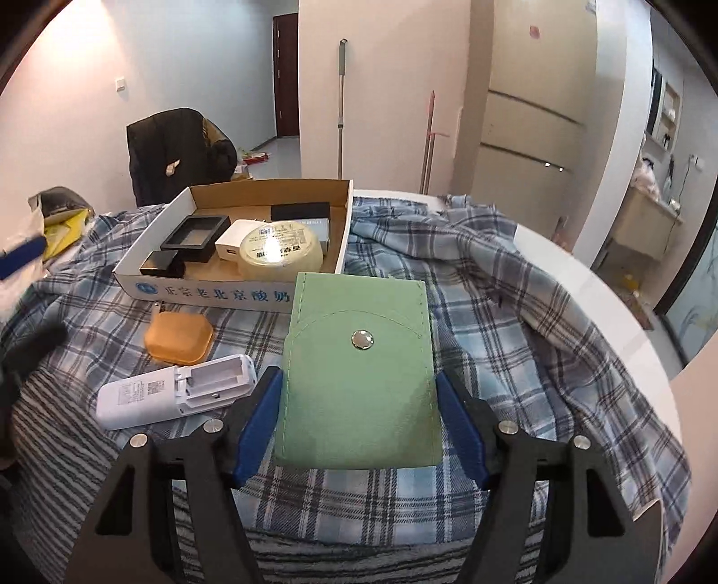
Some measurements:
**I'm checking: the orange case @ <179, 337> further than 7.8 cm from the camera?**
yes

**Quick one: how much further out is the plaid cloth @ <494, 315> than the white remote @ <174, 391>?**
How much farther the plaid cloth @ <494, 315> is than the white remote @ <174, 391> from the camera: 8.0 cm.

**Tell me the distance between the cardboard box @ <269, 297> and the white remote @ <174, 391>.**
Between the cardboard box @ <269, 297> and the white remote @ <174, 391>, the distance is 10.3 cm.

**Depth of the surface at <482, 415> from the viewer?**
In camera coordinates, the surface at <482, 415> has a depth of 8.0 cm.

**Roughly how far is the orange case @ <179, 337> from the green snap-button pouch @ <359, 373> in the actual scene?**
The distance separating the orange case @ <179, 337> and the green snap-button pouch @ <359, 373> is roughly 15.4 cm.

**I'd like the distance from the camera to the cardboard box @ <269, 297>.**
The range from the camera to the cardboard box @ <269, 297> is 20.9 cm.

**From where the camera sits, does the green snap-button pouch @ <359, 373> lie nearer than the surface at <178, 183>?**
yes

